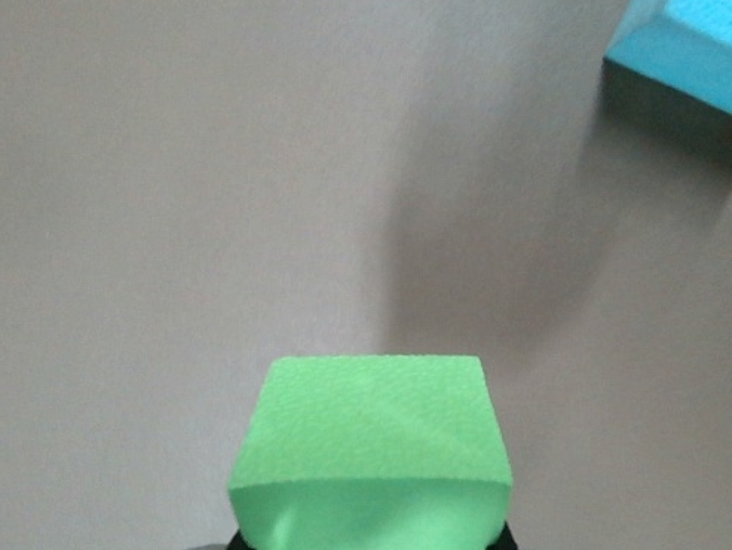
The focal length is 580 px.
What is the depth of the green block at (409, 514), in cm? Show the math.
True size: about 5.9 cm
Edges: (235, 514), (505, 514)
Size in the image = 505 - 235 = 270 px
Distance = focal length * true size / size in the image = 580 * 5.9 / 270 = 12.7 cm
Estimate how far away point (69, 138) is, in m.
0.237
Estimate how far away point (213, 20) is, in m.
0.222
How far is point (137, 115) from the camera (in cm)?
23.2
